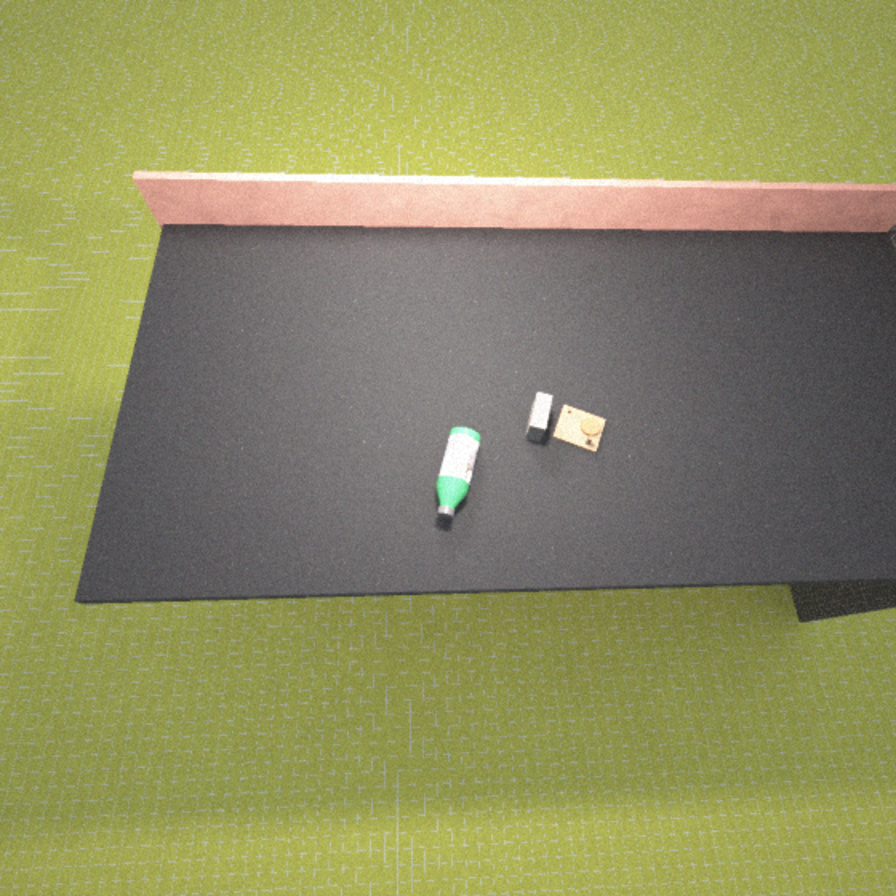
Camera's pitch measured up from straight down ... 24 degrees
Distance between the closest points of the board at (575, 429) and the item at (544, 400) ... 1 in
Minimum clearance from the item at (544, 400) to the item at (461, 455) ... 4 in
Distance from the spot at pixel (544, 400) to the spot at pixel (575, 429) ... 4 in
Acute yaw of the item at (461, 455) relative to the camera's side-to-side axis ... 76 degrees
